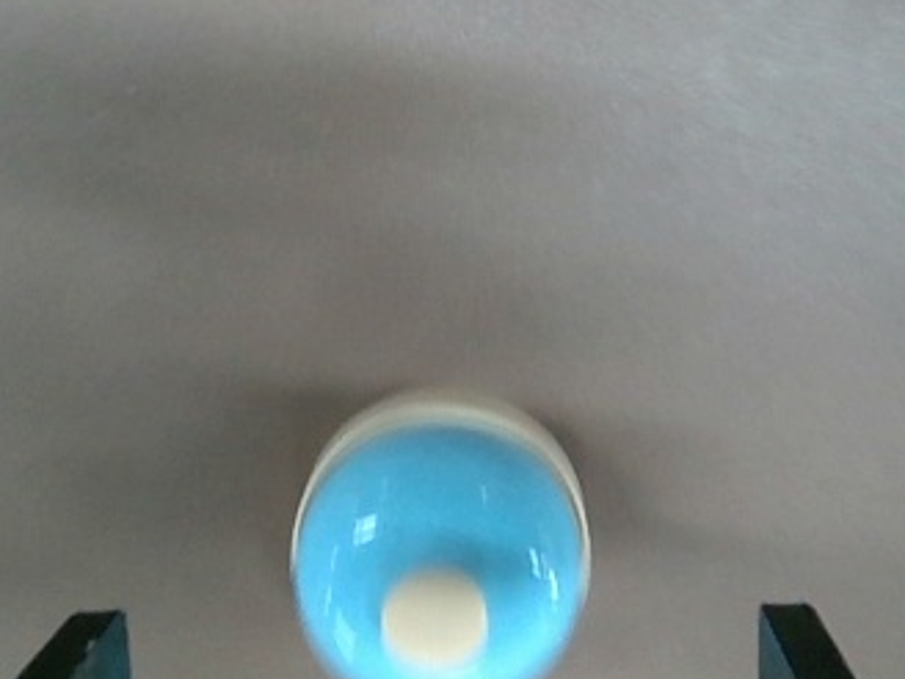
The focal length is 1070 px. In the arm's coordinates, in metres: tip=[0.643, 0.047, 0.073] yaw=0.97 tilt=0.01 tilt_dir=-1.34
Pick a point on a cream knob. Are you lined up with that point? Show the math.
Cream knob: pixel (434, 619)
Spot straight below the gripper: (452, 560)
Error right in the image ≈ -0.003 m
Error up in the image ≈ -0.011 m
Image right, in the arm's axes = (cos(yaw), sin(yaw)) = (cos(0.97), sin(0.97)) = (0.565, 0.825)
Image up, in the arm's axes = (-sin(yaw), cos(yaw)) = (-0.825, 0.565)
Move = error right × image right + error up × image up = -0.003 × (0.565, 0.825) + (-0.011) × (-0.825, 0.565) = (0.007, -0.009) m
New position = tip + move = (0.643, 0.047) + (0.007, -0.009) = (0.650, 0.038) m
Length of the move = √(0.007² + (-0.009)²) = 0.011 m
Lined up (within 0.02 m)? 0.011 < 0.02, so yes
